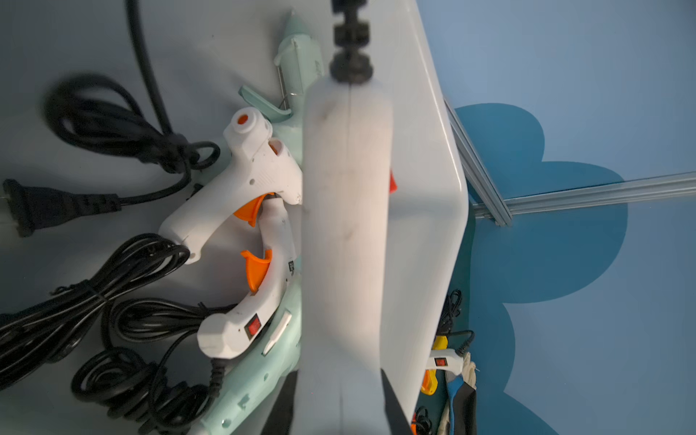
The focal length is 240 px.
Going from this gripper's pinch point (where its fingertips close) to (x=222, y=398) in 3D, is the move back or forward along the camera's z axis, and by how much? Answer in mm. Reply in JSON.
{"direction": "forward", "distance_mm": 61}

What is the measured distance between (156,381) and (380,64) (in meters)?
0.283

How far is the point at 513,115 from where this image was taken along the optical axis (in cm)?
41.6

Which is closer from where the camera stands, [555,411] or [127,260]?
[127,260]

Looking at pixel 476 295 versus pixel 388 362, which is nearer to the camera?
pixel 388 362

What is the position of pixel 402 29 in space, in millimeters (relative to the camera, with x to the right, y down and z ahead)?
(49, -161, 204)

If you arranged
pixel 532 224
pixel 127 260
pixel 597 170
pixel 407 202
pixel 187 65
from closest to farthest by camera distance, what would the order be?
pixel 127 260 < pixel 187 65 < pixel 407 202 < pixel 597 170 < pixel 532 224

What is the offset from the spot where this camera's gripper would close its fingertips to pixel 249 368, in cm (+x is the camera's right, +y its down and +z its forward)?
(-6.5, 3.6, 7.2)

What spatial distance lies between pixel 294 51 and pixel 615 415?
816 millimetres

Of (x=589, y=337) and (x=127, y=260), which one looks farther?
(x=589, y=337)

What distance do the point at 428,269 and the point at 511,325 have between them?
1.788ft

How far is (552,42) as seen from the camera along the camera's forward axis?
30.4 cm

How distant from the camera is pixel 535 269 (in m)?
0.622

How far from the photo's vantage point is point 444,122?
245 mm

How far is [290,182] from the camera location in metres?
0.188

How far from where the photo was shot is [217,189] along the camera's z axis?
6.17 inches

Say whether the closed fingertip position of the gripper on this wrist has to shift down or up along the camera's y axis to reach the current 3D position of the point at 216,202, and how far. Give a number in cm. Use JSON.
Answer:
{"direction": "up", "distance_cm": 7.0}

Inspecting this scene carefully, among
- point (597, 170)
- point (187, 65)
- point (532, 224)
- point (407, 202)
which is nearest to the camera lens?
point (187, 65)

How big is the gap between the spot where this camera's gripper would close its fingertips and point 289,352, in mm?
104

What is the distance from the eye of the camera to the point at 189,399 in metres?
0.157

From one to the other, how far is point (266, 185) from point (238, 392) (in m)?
0.130

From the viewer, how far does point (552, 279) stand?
0.595 meters

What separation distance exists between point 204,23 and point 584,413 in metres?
0.864

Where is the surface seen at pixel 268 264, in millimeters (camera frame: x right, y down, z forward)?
(-58, 22, 188)

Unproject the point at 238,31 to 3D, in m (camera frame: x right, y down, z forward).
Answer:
(-0.088, -0.159, 0.203)

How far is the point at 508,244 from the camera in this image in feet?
2.209

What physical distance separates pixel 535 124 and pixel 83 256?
59.7cm
